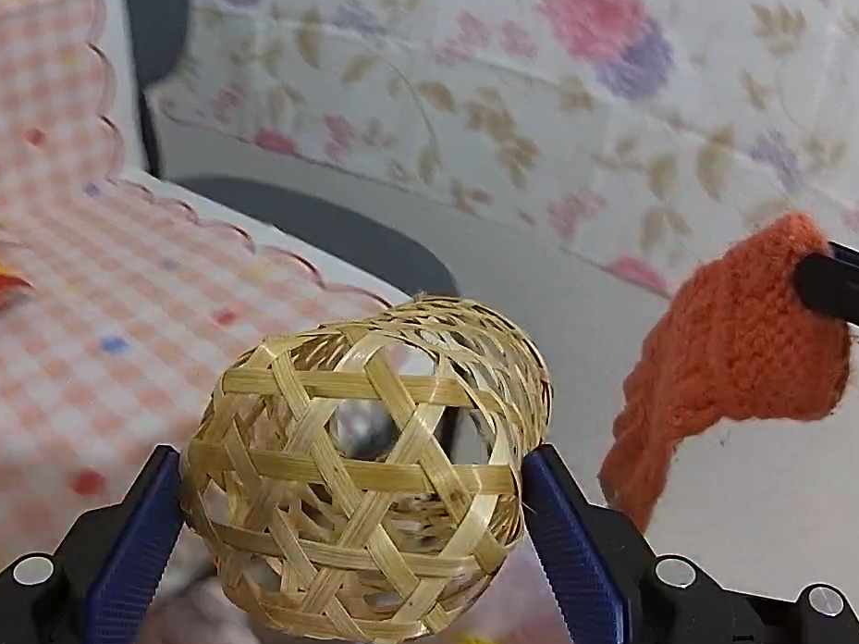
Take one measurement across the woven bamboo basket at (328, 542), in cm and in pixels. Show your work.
Actual size ≈ 6.6 cm
Opposite edges: (200, 426), (520, 499)
Size in the image = sqrt((520 - 200)^2 + (499 - 426)^2) = 328 px
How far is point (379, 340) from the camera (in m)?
0.116
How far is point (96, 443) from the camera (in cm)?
25.5
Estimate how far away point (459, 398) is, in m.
0.106
